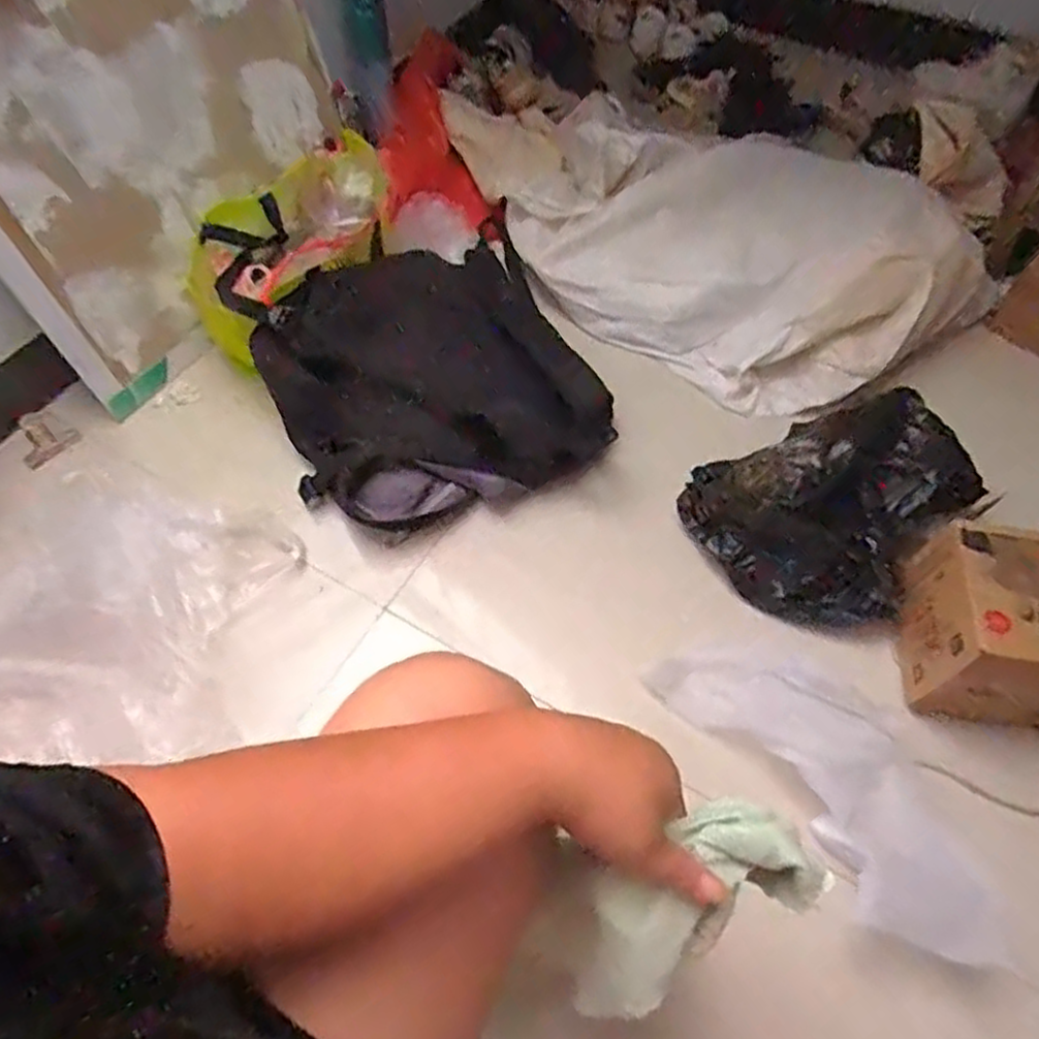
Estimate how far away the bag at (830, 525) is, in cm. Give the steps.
Edge pixels: (719, 572), (974, 462)
Actual size ~ 35.5 cm
Size in pixels = sqrt((974 - 719)**2 + (572 - 462)**2) = 278 px
Focal length ~ 760 px
Distance = focal length * actual size / size in pixels = 760 * 35.5 / 278 = 97.1 cm
